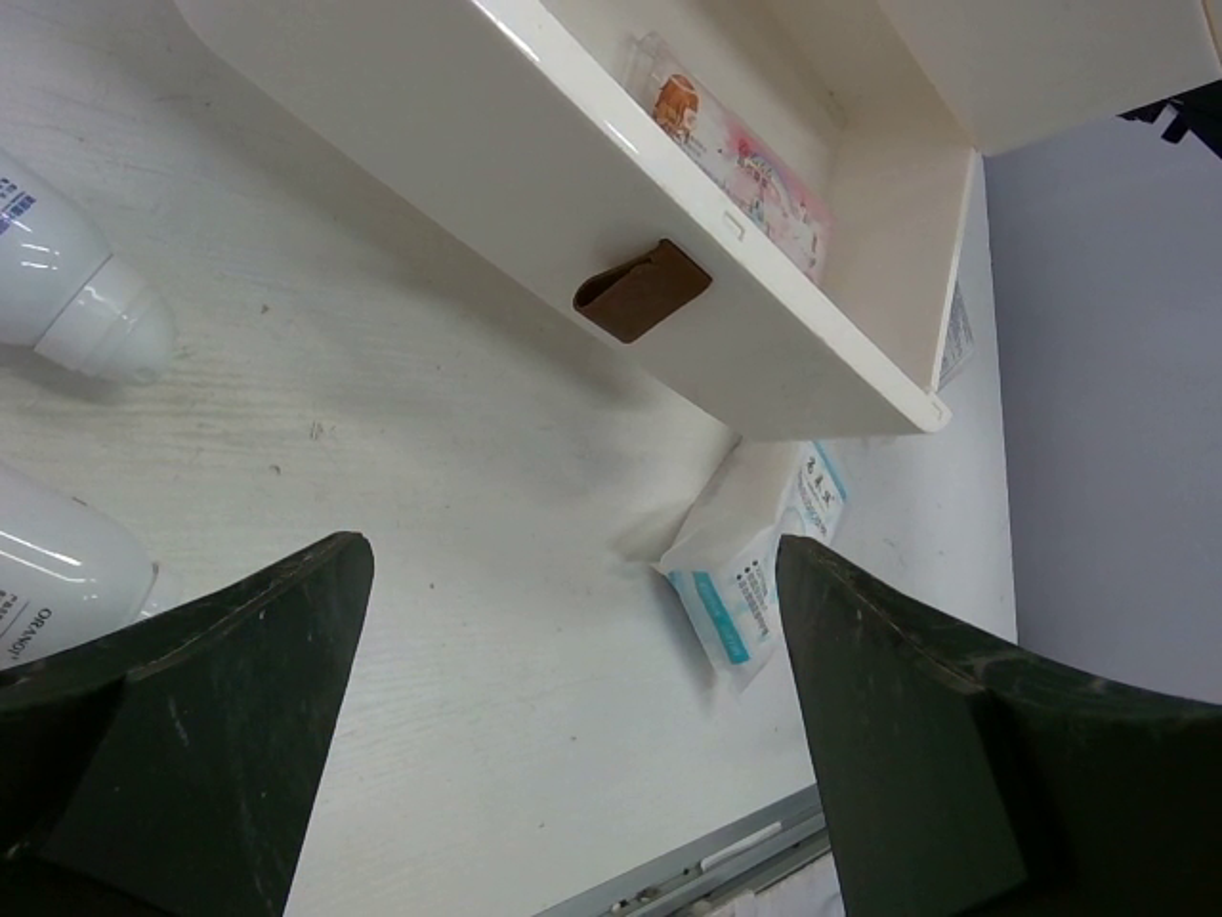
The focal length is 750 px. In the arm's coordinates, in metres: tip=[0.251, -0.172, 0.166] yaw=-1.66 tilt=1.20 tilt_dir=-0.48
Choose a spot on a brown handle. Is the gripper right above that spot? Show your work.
Brown handle: pixel (631, 297)
Going straight down, the gripper lands at: (281, 562)
Error right in the image ≈ 0.048 m
Error up in the image ≈ 0.074 m
Image right, in the arm's axes = (cos(yaw), sin(yaw)) = (cos(-1.66), sin(-1.66)) = (-0.089, -0.996)
Image up, in the arm's axes = (-sin(yaw), cos(yaw)) = (0.996, -0.089)
Move = error right * image right + error up * image up = 0.048 * (-0.089, -0.996) + 0.074 * (0.996, -0.089) = (0.069, -0.054) m
Target = tip + move = (0.251, -0.172) + (0.069, -0.054) = (0.320, -0.226) m
Length of the move = sqrt(0.069^2 + (-0.054)^2) = 0.088 m
Lined up (within 0.02 m)? 0.088 >= 0.02, so no
